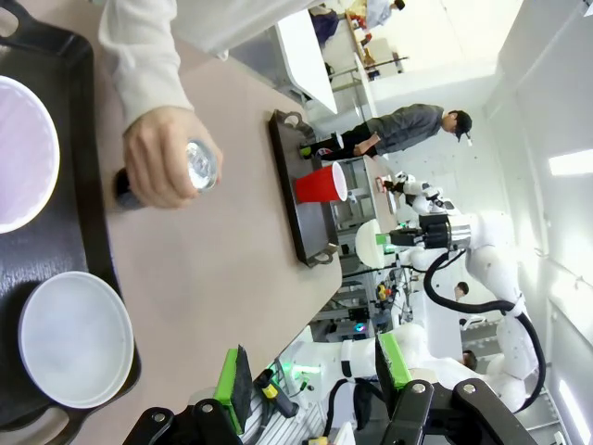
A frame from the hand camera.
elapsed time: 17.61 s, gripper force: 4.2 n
Determine whether the spot at (433, 70) is positioned farther from the camera than the can at (199, 166). Answer: yes
Distance to the spot at (402, 81) exceeds distance to the spot at (239, 111) by how much, in m? Answer: 2.856 m
The spot at (304, 51) nearer to the lens than the spot at (192, 47)? Answer: no
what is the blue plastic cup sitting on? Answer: the cup is red, not blue, and it's on a dark tray
Where along the depth axis is the spot at (158, 102), counting from the camera, in m? Answer: 0.278 m
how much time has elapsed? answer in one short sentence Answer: 17.61 s have elapsed.
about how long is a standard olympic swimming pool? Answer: 50 meters
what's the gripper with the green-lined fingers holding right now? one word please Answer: nothing
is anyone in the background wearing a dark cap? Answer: yes, a person standing in the background has a dark cap on.
